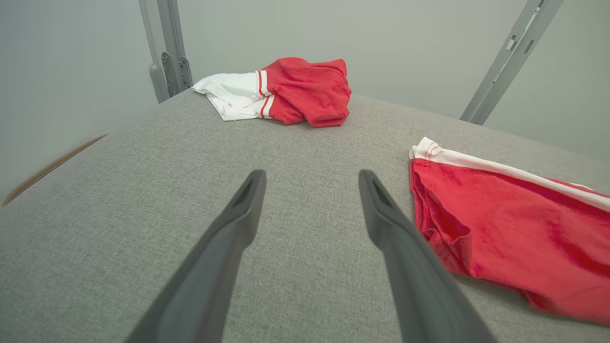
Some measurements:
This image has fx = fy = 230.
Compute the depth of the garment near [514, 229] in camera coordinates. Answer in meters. 0.197 m.
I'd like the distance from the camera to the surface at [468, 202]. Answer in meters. 0.221 m.
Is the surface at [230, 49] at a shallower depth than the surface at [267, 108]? No.
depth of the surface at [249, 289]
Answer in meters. 0.166 m.
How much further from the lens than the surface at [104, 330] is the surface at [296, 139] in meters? 0.153 m.
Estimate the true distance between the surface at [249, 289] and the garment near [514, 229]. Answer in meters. 0.228 m.
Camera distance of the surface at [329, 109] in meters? 0.310 m.
